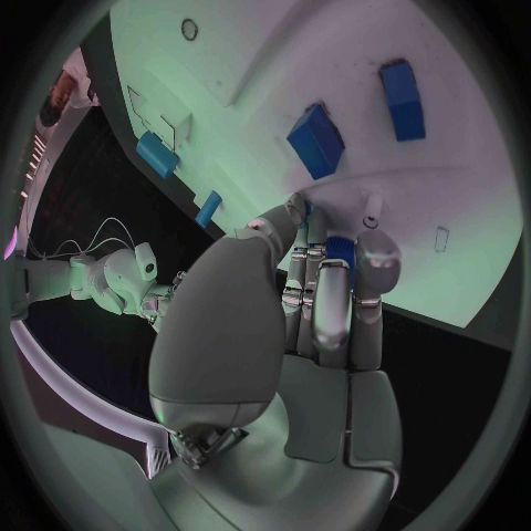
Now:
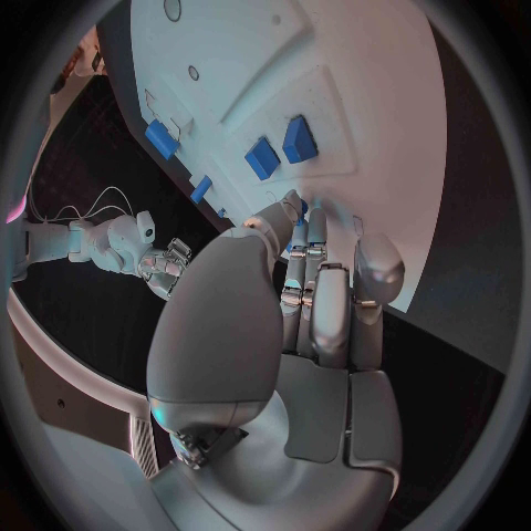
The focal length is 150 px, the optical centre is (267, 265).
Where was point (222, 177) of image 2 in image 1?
[235, 191]
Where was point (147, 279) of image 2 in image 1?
[152, 322]
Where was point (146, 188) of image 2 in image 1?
[150, 216]
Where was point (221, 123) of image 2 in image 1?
[233, 105]
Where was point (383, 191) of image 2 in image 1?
[480, 192]
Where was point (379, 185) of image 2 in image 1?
[478, 184]
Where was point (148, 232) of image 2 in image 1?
[149, 268]
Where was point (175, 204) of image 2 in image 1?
[181, 230]
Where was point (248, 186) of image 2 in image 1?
[272, 197]
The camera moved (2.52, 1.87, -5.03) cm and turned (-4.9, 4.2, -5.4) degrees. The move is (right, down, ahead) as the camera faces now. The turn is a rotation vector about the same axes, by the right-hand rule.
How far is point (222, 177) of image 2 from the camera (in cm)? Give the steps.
In image 1: (235, 191)
Lens distortion: too large to triangulate
Estimated depth ≈ 19.9 cm
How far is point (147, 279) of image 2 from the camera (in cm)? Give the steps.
In image 1: (152, 322)
Lens distortion: too large to triangulate
Estimated depth ≈ 24.8 cm
